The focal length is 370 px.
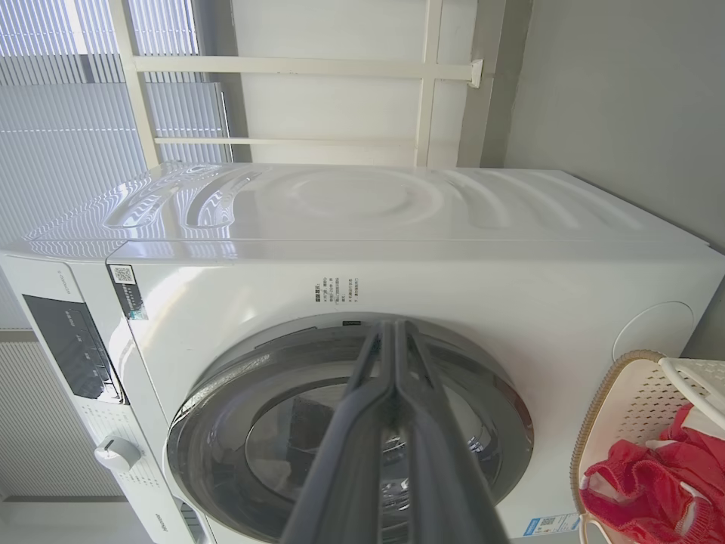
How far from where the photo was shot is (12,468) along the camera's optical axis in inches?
67.29

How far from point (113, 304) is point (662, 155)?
2.284 feet

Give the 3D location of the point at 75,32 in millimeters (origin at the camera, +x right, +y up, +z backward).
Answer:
(-748, 623, -953)

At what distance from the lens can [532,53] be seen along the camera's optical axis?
0.841 metres

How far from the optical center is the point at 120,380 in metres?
0.408

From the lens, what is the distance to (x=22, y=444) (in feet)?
5.360

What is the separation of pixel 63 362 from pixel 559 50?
3.220 ft

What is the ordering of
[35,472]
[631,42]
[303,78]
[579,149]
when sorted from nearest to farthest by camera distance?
[631,42] → [579,149] → [303,78] → [35,472]

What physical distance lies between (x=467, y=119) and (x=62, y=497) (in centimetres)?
248.6

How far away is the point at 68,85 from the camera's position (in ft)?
3.304

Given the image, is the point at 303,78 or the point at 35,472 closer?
the point at 303,78

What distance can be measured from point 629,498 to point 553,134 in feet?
2.229

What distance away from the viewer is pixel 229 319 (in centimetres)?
36.4

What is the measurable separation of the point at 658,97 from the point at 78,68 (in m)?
1.318

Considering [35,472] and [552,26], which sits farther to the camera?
[35,472]

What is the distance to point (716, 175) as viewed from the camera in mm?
399

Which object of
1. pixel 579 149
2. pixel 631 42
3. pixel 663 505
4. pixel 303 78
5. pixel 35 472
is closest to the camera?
pixel 663 505

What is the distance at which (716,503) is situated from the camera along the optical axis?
0.986 feet

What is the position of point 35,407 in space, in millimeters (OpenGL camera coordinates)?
(-1349, -559, -1532)

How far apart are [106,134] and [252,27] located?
1.715ft

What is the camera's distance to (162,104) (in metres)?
1.035

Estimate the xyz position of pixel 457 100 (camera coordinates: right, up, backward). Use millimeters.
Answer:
(275, 498, -1050)
